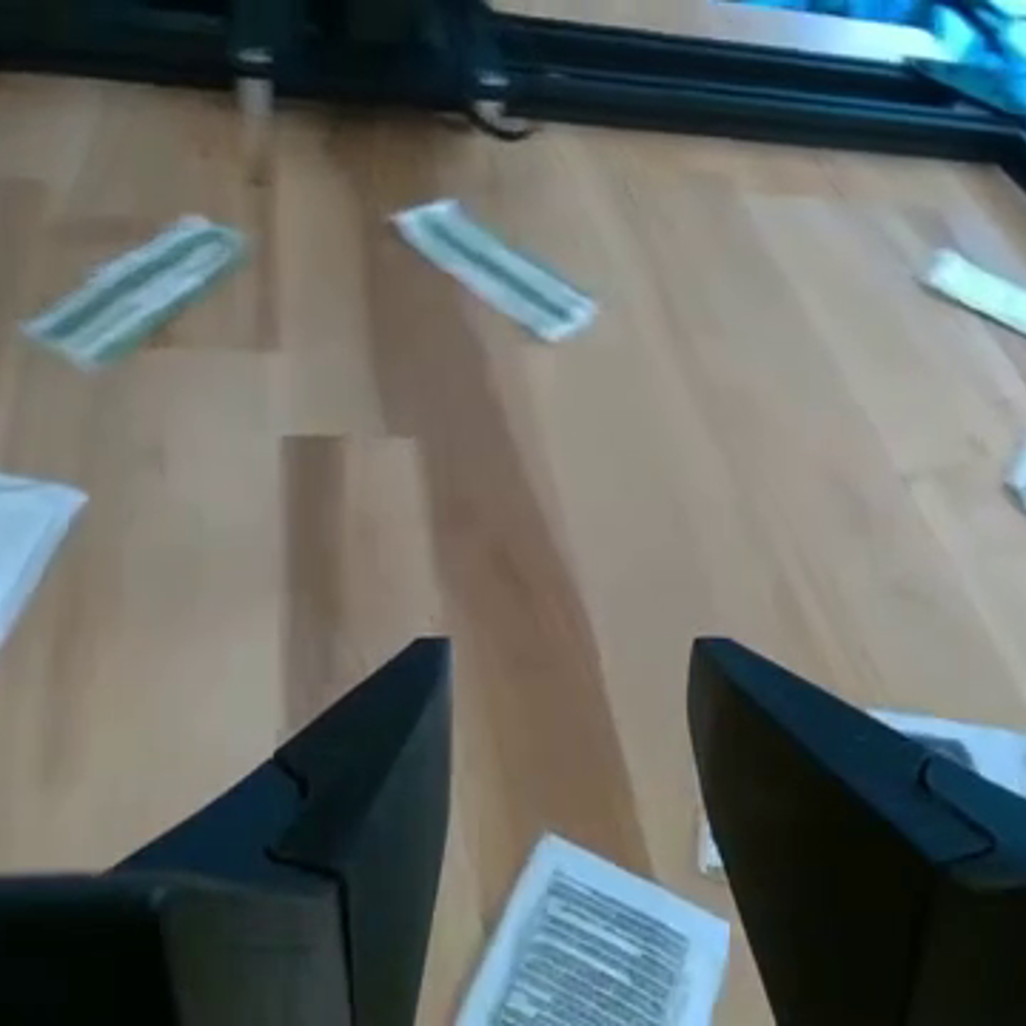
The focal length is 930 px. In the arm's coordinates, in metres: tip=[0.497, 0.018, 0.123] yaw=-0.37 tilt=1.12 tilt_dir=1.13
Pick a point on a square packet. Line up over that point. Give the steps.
Square packet: pixel (574, 933)
Going straight down, the gripper lands at: (464, 992)
Offset right in the image ≈ 0.026 m
Offset up in the image ≈ 0.014 m
Image right, in the arm's axes = (cos(yaw), sin(yaw)) = (cos(-0.37), sin(-0.37)) = (0.932, -0.362)
Image up, in the arm's axes = (-sin(yaw), cos(yaw)) = (0.362, 0.932)
Move = offset right · image right + offset up · image up = 0.026 · (0.932, -0.362) + 0.014 · (0.362, 0.932) = (0.029, 0.004) m
Goal = tip + move = (0.497, 0.018) + (0.029, 0.004) = (0.526, 0.022) m
Distance to move = √(0.029² + 0.004²) = 0.029 m
Already lined up (within 0.02 m)? 0.029 ≥ 0.02, so no
